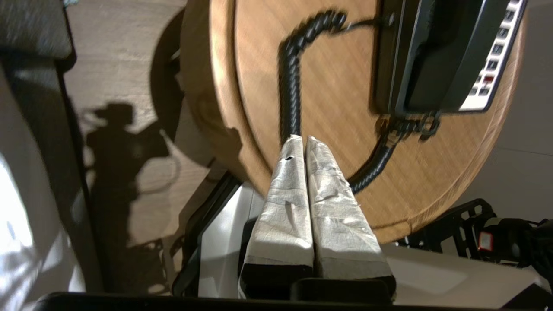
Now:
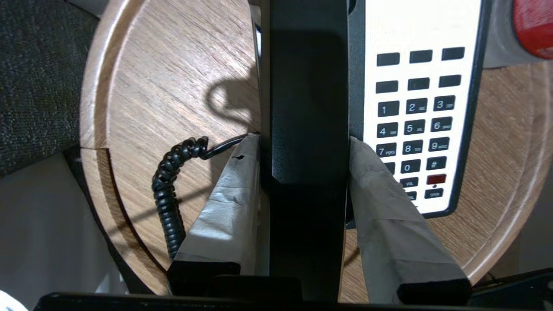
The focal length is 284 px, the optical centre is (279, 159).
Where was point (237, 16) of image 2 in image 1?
out of view
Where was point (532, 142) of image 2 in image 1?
[512, 74]
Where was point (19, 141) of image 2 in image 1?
out of view
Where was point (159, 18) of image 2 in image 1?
out of view
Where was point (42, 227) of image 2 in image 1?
out of view
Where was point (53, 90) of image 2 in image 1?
out of view
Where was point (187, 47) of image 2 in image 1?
out of view
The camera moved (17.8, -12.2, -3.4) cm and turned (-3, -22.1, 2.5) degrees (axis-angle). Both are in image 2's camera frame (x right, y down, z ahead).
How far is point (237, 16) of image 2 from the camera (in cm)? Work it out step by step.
Match in image 1: out of view, so can't triangulate
Estimated depth ~ 20.6 cm
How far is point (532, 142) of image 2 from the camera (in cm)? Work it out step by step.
Match in image 1: (512, 74)
Lens distortion: small
With the camera's turn undone = (512, 74) rotated by (3, 22.1, -2.5) degrees = (806, -22)
Disparity in x = 806 - 532 = 274 px
Pixels from centre = 806 - 279 = 527 px
Depth = (focal length * move right - pixels from centre * move ahead) / disparity = (284 * 17.8 - 527 * (-3.4)) / 274 = (5055.2 - (-1791.8)) / 274 = 6847 / 274 = 25.0 cm
